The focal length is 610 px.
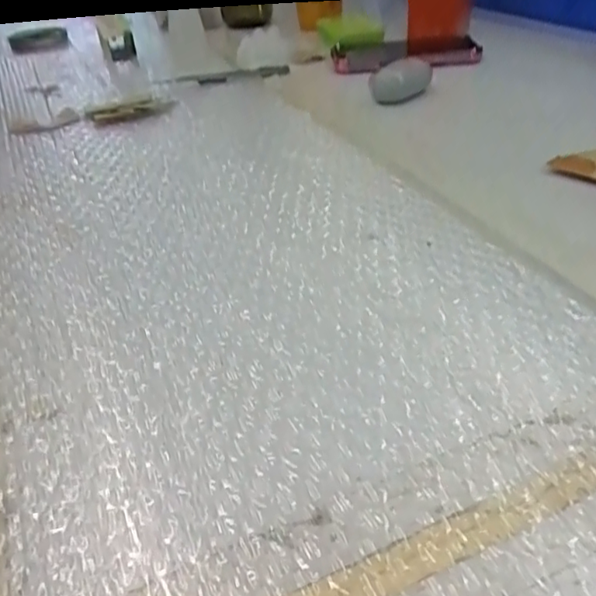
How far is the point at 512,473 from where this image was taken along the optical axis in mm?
216

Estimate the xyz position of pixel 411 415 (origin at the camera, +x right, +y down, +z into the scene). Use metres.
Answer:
(0.045, 0.046, 0.239)

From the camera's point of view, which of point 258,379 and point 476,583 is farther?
point 258,379

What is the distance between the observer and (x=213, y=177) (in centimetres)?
42.4

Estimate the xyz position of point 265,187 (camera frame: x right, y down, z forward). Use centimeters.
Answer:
(-2.2, -7.4, 40.9)

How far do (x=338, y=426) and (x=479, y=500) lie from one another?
0.189 feet

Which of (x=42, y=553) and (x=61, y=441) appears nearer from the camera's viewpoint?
(x=42, y=553)

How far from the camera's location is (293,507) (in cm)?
21.2

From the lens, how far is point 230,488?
0.718 feet

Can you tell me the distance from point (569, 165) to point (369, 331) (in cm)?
21.7

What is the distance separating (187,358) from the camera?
10.82 inches

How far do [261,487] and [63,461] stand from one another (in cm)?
7.8

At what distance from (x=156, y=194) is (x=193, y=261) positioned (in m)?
0.092

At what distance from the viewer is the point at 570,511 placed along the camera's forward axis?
0.670ft

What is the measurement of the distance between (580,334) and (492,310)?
0.128 ft

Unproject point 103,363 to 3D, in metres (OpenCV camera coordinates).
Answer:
(-0.088, 0.030, 0.277)

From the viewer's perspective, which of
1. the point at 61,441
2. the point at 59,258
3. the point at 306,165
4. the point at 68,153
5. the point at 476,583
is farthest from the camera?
the point at 68,153

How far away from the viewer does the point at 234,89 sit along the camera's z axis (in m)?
0.593

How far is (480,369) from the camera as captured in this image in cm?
25.7

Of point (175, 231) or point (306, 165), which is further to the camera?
point (306, 165)

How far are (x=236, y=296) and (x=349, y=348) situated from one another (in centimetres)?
7.1

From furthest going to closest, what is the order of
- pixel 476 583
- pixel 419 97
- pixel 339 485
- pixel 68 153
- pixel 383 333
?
pixel 419 97, pixel 68 153, pixel 383 333, pixel 339 485, pixel 476 583

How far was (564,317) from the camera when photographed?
0.916 ft
